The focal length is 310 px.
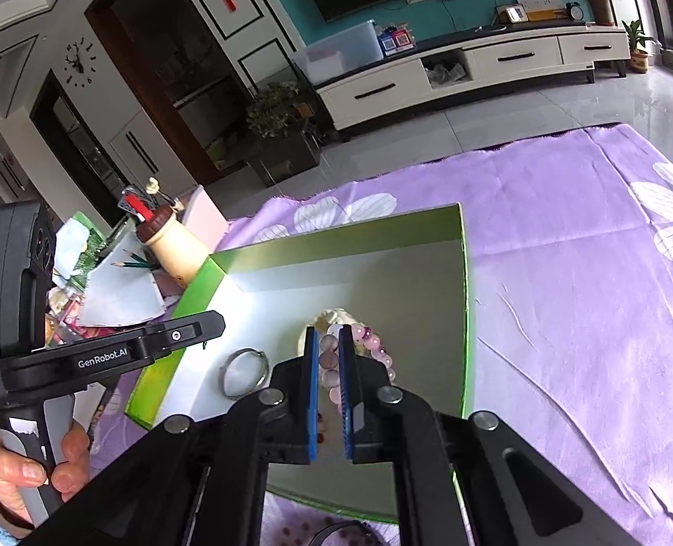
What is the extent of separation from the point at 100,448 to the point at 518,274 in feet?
1.818

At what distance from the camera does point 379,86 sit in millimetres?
1435

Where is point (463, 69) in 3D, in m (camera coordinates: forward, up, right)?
(1.326, 1.111, 0.708)

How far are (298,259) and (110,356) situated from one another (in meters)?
0.208

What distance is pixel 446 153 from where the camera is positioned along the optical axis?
3.991 ft

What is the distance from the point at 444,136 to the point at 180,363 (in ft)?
4.725

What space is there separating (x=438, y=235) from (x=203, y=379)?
0.279 meters

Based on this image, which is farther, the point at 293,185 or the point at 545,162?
the point at 293,185

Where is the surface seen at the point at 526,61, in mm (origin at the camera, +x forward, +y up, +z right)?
(1130, 1116, 1038)

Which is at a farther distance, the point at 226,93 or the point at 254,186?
the point at 226,93

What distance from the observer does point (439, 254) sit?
0.250 metres

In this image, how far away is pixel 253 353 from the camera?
0.303 metres

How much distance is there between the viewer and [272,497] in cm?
19.0

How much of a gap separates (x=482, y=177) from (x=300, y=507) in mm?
381

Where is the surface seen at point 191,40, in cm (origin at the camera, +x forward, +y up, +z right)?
(269.6, 285.6, -179.5)

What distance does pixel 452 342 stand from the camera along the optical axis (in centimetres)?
21.8

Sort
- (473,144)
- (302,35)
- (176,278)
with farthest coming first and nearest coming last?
(302,35) → (473,144) → (176,278)

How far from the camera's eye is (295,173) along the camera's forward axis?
1735mm

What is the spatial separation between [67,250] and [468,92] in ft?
6.092

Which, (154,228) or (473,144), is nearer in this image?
(154,228)

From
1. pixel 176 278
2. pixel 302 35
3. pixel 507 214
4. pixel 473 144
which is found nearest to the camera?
pixel 507 214

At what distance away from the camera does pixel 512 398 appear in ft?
0.561

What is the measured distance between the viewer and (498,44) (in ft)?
3.641
